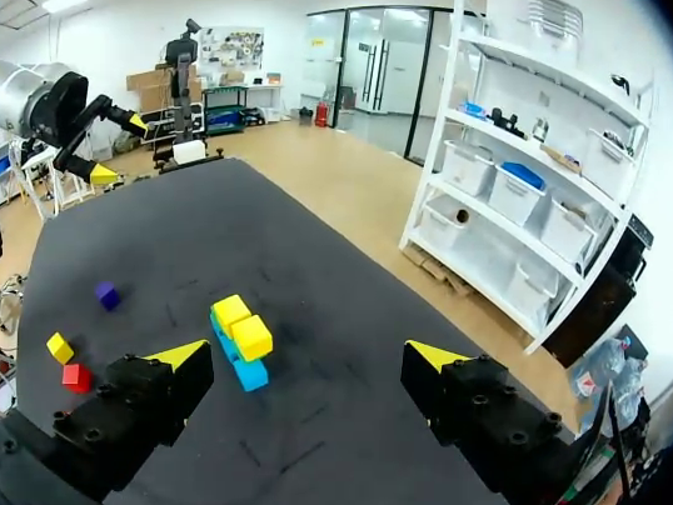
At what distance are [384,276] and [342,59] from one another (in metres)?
4.083

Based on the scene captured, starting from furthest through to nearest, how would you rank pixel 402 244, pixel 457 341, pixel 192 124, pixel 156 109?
pixel 156 109, pixel 192 124, pixel 402 244, pixel 457 341

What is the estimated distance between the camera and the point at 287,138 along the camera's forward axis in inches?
133.10

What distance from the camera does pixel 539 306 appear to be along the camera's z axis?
1120 millimetres

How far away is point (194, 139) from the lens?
224.0cm

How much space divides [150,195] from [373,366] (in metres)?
0.654

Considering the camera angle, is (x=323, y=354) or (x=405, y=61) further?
(x=405, y=61)

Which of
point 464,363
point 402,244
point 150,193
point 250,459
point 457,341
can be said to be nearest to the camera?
point 464,363

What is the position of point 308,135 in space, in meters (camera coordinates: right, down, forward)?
(-0.388, -1.698, 3.560)

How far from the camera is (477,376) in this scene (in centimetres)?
6.8

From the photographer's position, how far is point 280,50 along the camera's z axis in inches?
129.69

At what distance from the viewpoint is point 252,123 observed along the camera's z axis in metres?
3.829

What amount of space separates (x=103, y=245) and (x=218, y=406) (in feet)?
1.404

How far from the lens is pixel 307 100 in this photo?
409.0 centimetres

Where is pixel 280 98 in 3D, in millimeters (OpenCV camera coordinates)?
(-902, -2635, 3877)

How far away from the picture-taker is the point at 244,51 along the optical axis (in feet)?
9.898

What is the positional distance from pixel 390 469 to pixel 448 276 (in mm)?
1458

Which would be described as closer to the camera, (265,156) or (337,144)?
(265,156)

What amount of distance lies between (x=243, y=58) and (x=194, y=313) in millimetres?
4306

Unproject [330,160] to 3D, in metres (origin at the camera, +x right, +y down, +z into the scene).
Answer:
(-0.054, -1.032, 2.847)

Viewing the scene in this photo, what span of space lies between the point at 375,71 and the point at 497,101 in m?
2.449

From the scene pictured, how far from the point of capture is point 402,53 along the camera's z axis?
2639mm
